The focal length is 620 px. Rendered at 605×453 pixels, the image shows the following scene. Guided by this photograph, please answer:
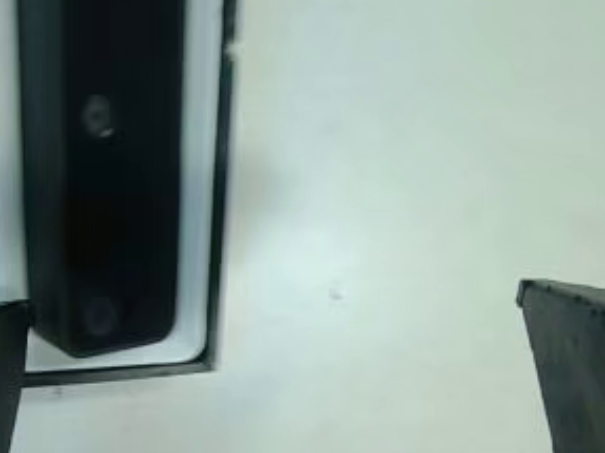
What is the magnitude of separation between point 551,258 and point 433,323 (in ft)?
0.167

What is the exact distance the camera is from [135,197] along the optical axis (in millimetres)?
126

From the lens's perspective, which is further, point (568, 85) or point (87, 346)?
point (568, 85)

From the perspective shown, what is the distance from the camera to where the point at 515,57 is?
0.641ft

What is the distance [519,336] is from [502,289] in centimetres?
2.1

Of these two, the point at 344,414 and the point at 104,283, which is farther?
the point at 344,414

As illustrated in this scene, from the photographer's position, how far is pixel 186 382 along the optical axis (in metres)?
0.164

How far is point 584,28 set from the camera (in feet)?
0.674

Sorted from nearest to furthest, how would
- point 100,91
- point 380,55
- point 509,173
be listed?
point 100,91 < point 380,55 < point 509,173

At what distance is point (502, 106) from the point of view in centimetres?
19.7

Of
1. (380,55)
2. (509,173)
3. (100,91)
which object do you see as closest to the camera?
(100,91)

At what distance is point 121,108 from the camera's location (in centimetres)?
12.2

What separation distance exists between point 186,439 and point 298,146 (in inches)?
3.35

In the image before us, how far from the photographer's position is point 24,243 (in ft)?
0.397

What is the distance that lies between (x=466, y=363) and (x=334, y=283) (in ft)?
0.209

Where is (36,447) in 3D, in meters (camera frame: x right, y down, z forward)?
(-0.067, 0.055, 0.147)

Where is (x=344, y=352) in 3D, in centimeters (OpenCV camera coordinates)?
(1.3, 3.8, 18.7)

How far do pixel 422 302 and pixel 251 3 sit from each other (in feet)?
0.325

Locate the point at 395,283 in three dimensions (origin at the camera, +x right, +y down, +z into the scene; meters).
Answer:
(0.028, 0.017, 0.191)

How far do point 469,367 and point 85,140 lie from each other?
0.490 feet

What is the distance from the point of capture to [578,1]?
0.664 feet

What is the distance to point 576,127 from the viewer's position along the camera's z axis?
21.3 centimetres
